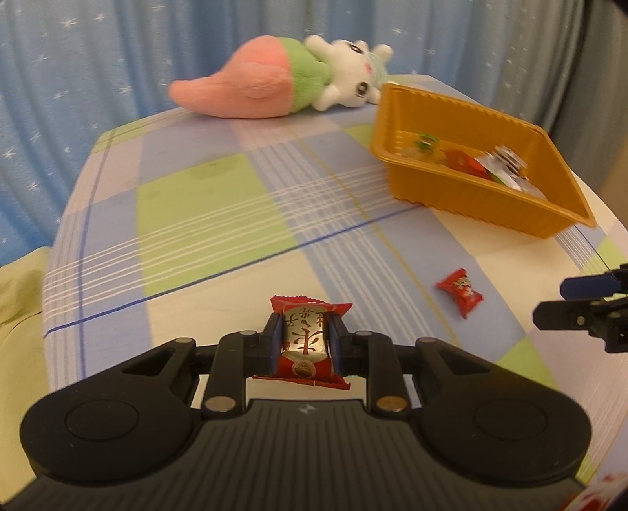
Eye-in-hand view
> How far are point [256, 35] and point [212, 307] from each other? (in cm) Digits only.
58.0
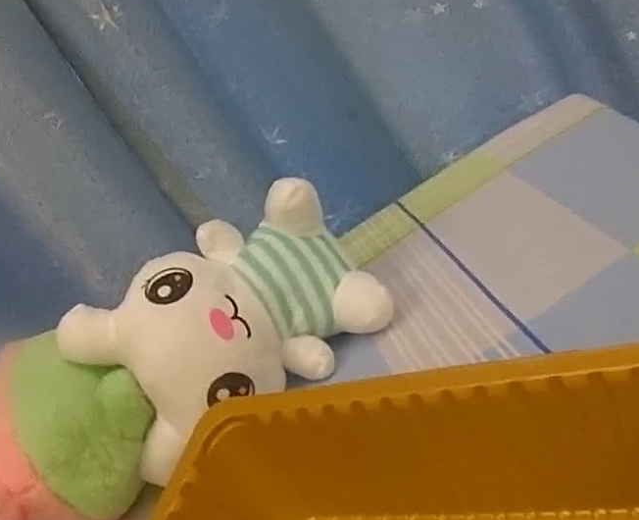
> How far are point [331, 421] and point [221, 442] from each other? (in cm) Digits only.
6.8
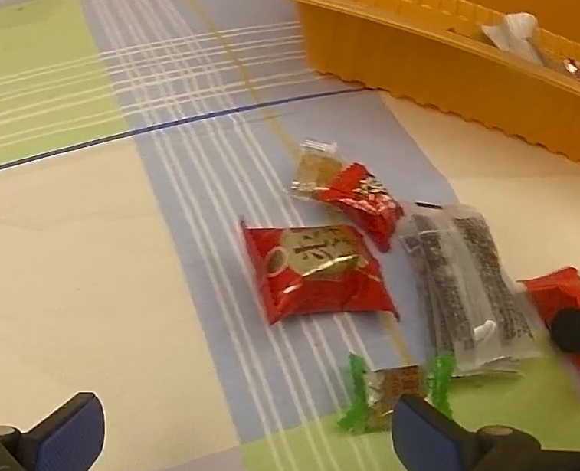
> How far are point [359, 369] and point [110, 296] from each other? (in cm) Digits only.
10.8
